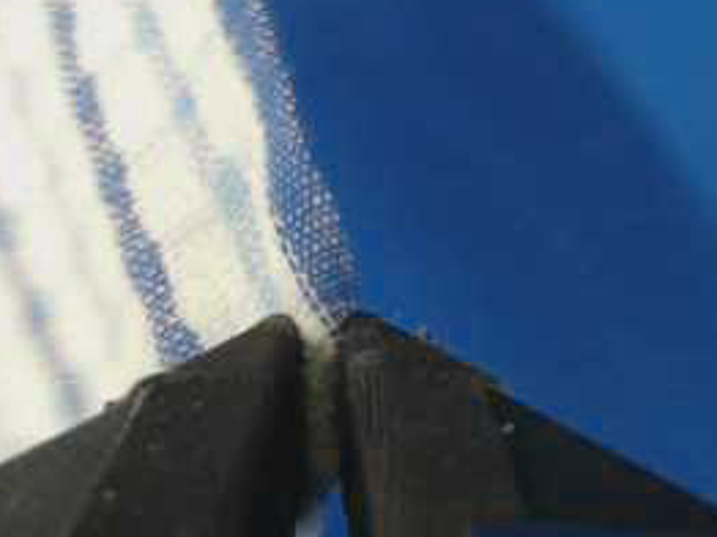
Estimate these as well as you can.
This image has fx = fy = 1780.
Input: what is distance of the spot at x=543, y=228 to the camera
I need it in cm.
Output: 24.0
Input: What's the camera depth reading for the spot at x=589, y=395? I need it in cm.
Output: 23.1
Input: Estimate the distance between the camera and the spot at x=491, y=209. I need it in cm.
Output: 24.1
